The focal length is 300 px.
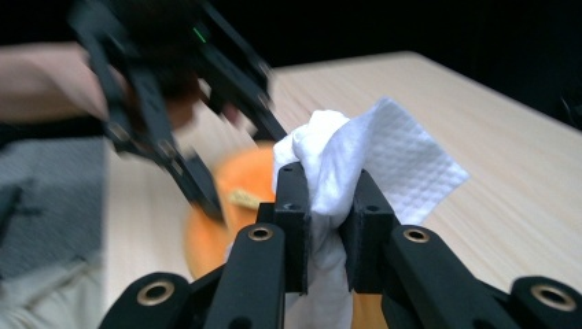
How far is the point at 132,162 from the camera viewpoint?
0.33m

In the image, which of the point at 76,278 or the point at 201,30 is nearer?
the point at 201,30

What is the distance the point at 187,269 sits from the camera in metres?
0.23

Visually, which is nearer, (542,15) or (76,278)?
(76,278)

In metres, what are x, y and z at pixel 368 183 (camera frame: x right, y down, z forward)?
(0.023, 0.006, 0.089)

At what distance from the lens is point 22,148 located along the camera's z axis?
1.40m

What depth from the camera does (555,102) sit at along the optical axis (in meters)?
1.35

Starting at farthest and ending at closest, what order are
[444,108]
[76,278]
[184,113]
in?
[444,108], [76,278], [184,113]

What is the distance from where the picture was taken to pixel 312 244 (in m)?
0.08

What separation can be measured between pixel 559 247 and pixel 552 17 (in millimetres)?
1414

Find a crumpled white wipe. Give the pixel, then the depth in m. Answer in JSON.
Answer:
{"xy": [330, 158], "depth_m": 0.087}

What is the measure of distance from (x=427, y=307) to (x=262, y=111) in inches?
5.85

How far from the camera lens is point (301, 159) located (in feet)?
0.32

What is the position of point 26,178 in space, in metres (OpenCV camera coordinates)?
(-1.103, 0.061, 1.238)

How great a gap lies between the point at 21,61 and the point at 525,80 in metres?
1.74

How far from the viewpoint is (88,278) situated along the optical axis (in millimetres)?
318

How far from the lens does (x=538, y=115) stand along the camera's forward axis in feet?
1.50

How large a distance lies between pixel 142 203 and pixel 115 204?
0.078 feet
